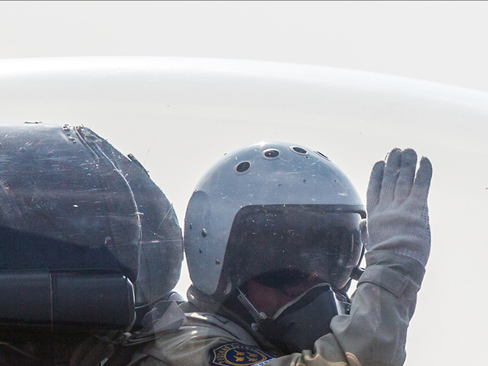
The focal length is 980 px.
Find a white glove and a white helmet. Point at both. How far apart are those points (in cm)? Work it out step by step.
White glove: at (400, 205), depth: about 159.8 cm
White helmet: at (271, 219), depth: about 168.7 cm
Difference in the image plane: about 21.2 cm
Depth difference = 168.7 - 159.8 = 8.9 cm
Distance = sqrt(difference in the image plane^2 + depth difference^2) = sqrt(21.2^2 + 8.9^2) = 23.0 cm
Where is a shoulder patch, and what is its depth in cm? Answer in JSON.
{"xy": [238, 358], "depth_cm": 157.2}
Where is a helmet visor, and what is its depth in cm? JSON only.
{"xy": [293, 246], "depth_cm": 166.7}
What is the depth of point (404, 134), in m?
1.706
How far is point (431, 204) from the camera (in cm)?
161.0
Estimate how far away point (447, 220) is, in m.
1.597
